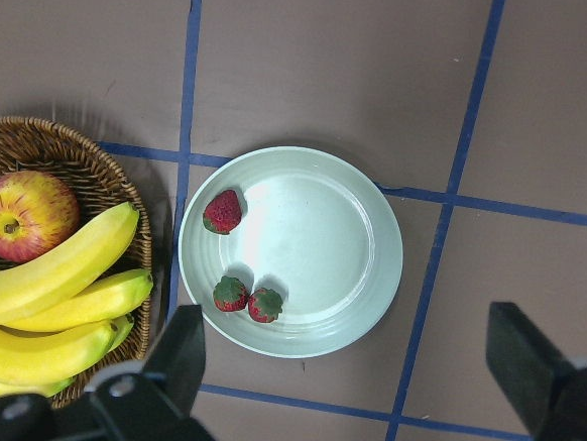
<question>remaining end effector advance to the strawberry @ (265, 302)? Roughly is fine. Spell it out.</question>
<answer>twenty-four centimetres</answer>
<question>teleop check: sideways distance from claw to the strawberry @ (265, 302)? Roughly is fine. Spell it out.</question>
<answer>six centimetres left</answer>
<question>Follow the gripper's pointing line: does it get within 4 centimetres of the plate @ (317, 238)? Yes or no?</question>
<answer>no</answer>
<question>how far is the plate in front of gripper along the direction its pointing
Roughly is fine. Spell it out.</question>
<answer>twenty-six centimetres</answer>
